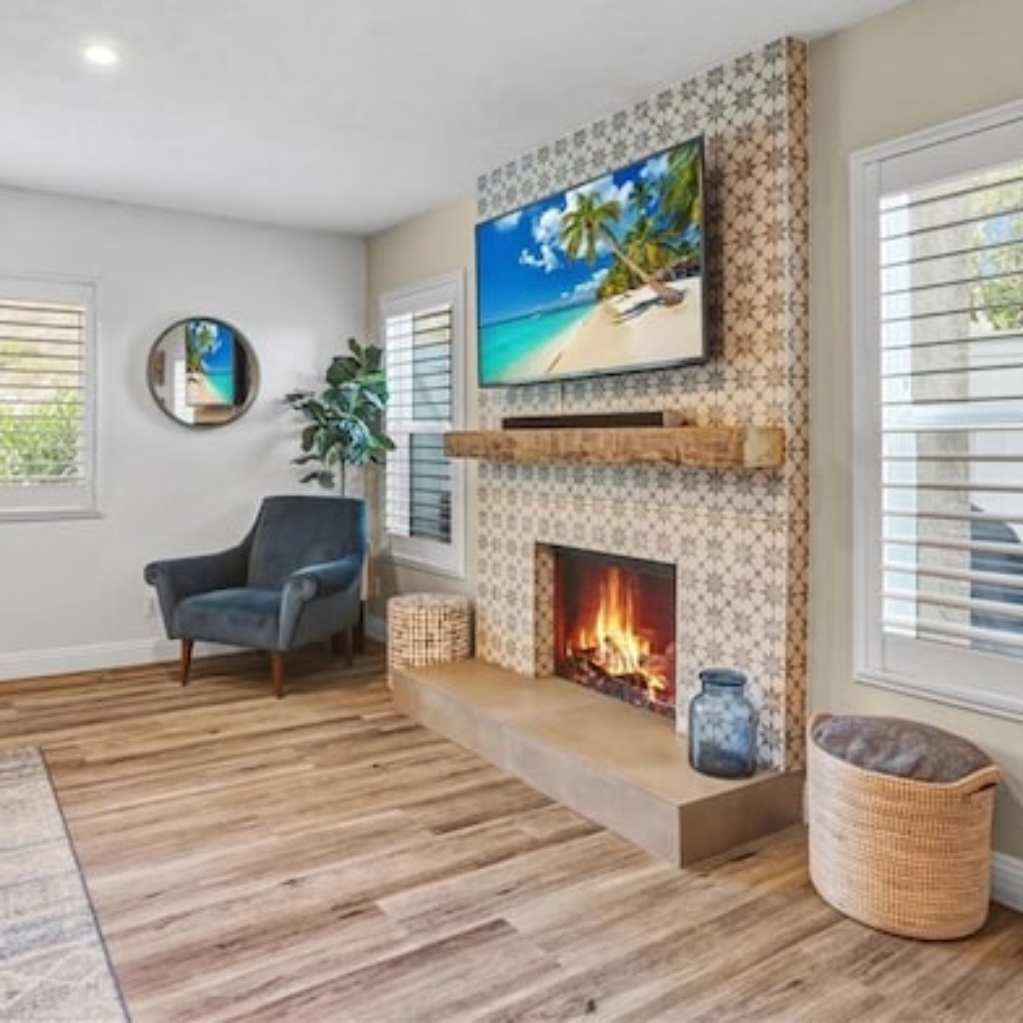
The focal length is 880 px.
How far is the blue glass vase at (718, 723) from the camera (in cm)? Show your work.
Edges: (722, 667), (721, 778)
True size ≈ 34.5 cm
Size in pixels = √((722 - 721)² + (778 - 667)²) = 111 px
Depth = focal length × true size / size in pixels = 880 × 34.5 / 111 = 273.5 cm
